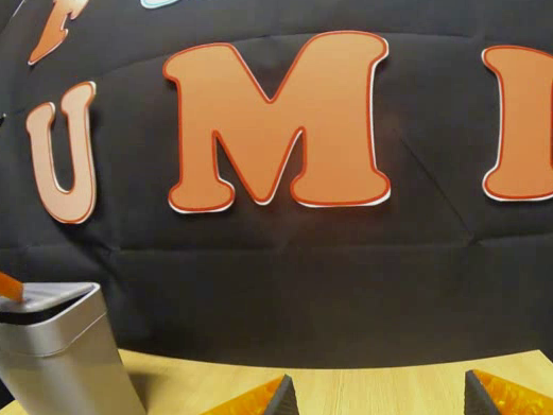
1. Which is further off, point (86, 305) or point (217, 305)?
point (217, 305)
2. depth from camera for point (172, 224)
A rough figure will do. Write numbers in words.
seventy-one centimetres
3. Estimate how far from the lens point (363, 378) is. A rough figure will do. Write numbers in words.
sixty-six centimetres
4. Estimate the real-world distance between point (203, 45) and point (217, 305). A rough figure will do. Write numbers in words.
sixty-four centimetres
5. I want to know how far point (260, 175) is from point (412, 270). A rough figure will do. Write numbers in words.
thirty-eight centimetres
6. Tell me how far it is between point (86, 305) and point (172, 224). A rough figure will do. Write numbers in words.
twenty-seven centimetres
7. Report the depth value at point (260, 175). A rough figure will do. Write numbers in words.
sixty-six centimetres
